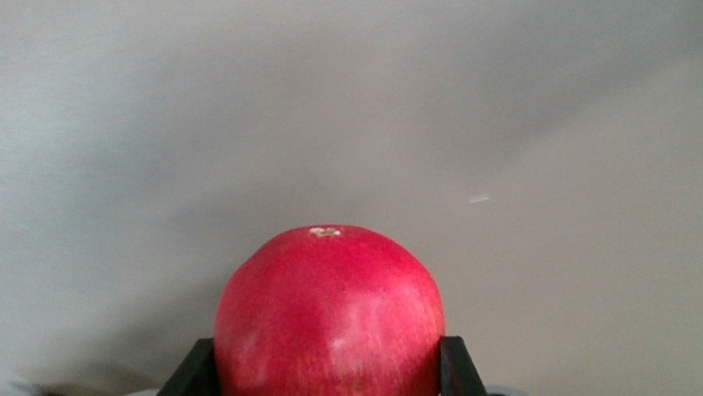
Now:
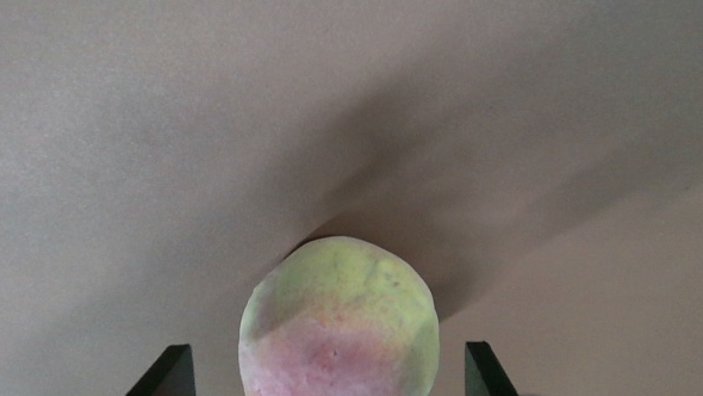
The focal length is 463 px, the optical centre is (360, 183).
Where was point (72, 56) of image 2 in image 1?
[130, 293]
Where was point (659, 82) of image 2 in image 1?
hidden
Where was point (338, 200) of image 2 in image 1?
hidden
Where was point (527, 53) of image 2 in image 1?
hidden
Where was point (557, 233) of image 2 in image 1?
hidden
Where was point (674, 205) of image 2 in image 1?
hidden
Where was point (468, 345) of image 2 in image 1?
on the gripper
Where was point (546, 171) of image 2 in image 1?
hidden
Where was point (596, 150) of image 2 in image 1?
hidden
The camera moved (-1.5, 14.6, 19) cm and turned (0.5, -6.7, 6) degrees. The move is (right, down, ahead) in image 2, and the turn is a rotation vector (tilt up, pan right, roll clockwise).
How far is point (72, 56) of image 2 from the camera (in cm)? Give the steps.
Match in image 1: (130, 293)
Lens distortion: small
Without the rotation = (130, 293) rotated by (-0.5, 6.7, -6) degrees = (206, 312)
Parallax in y = 312 − 56 = 256 px
Pixels from centre = 312 − 183 = 129 px
Depth = (focal length × move down − pixels from centre × move ahead) / parallax = (463 × 14.6 − 129 × 19) / 256 = (6759.8 − 2451) / 256 = 4308.8 / 256 = 16.8 cm
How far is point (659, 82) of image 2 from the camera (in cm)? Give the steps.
Match in image 1: hidden, so can't triangulate
Depth ≈ 17.0 cm
